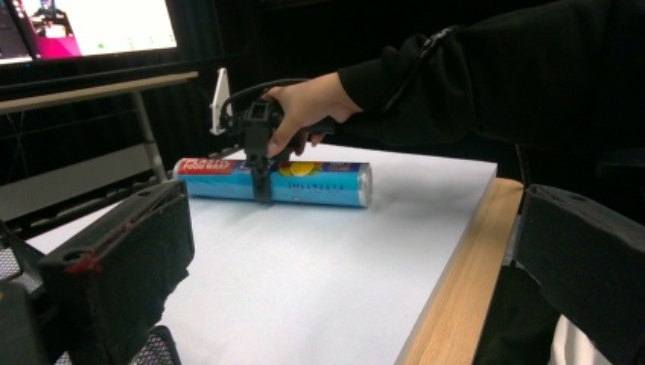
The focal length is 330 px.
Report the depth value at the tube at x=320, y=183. 43.8 cm.
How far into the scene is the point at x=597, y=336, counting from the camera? 6.9 cm.
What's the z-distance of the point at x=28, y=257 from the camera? 33.3 cm.
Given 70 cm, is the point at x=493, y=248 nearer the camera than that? Yes.
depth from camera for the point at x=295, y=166 46.1 cm.
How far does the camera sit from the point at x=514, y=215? 43.4 cm.
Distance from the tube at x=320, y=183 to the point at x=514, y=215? 26.1 cm.
